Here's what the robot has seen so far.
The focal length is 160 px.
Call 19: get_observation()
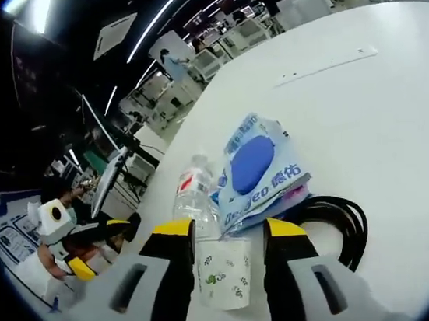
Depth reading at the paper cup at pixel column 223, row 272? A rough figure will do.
133 millimetres
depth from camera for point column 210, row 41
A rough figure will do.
2788 millimetres
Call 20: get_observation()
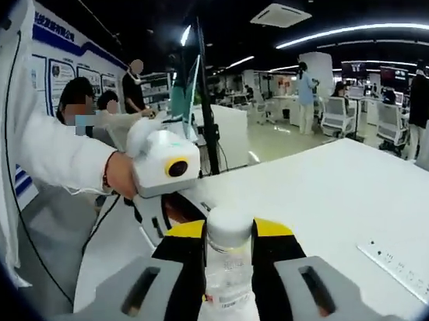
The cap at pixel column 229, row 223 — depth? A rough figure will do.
102 millimetres
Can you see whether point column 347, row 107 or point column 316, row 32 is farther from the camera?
point column 316, row 32
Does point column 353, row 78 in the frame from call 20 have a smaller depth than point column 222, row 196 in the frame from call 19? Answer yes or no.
no
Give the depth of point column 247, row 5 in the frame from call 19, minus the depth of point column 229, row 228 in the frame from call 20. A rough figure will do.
1867 millimetres
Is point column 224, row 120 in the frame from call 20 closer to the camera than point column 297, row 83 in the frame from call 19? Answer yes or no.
no
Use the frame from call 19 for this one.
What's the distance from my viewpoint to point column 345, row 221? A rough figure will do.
118 millimetres
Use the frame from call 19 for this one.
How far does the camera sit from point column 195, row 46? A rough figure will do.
2474 millimetres
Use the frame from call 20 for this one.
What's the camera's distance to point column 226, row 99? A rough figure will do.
5086 millimetres
